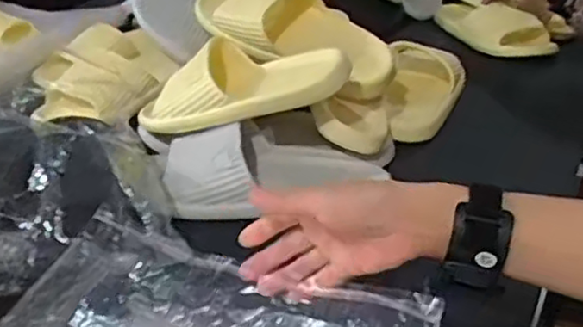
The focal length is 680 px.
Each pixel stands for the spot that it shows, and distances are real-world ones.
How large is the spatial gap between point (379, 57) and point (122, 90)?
1.072ft

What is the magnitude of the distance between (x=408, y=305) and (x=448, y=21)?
83.7cm

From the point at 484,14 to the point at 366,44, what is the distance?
1.287 feet

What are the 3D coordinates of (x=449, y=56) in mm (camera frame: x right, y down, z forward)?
(224, -152, 953)

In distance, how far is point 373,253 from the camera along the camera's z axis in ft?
1.521

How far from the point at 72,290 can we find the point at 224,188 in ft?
0.694

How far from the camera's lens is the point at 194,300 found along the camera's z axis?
0.494 metres

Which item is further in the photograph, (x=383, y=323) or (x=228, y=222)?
(x=228, y=222)

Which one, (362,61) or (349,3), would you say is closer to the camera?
(362,61)

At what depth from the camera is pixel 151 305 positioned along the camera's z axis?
49.1 centimetres

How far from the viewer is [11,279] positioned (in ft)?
1.754

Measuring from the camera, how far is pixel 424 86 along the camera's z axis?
3.171ft

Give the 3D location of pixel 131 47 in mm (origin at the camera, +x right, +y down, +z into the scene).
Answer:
(-234, -170, 987)

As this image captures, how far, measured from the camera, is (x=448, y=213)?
43.0 centimetres

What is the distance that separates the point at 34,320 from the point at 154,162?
1.013 ft

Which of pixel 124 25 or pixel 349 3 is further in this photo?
pixel 349 3

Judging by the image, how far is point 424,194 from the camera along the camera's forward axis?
0.435m

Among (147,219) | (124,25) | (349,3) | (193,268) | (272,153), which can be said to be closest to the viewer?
(193,268)

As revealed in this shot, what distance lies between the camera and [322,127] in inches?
28.63

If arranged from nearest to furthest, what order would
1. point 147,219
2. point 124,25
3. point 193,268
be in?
point 193,268 → point 147,219 → point 124,25

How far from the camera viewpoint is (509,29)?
1.059m

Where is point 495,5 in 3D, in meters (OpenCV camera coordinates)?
(0.321, -0.249, 1.060)

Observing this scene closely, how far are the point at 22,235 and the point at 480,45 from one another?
0.804 metres
